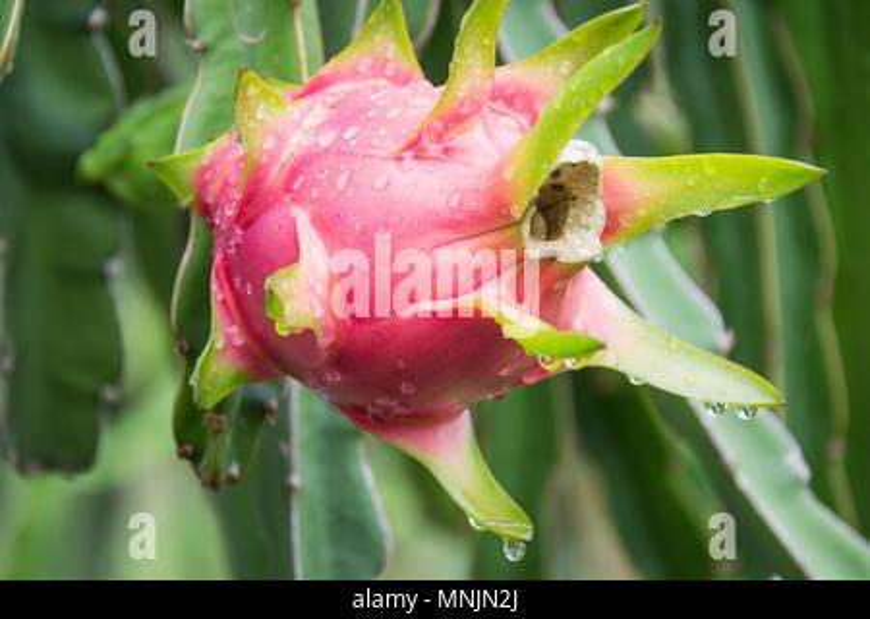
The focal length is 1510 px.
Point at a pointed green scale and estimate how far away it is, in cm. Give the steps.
Pixel: (691, 186)
Opposite edges: (606, 200), (822, 171)
Size in the image = sqrt((822 - 606)**2 + (200 - 171)**2) = 218 px
True size ~ 4.8 cm
Depth = focal length * true size / size in the image = 1510 * 4.8 / 218 = 33.2 cm
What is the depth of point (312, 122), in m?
0.345
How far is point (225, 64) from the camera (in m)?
0.416
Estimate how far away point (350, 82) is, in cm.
36.2
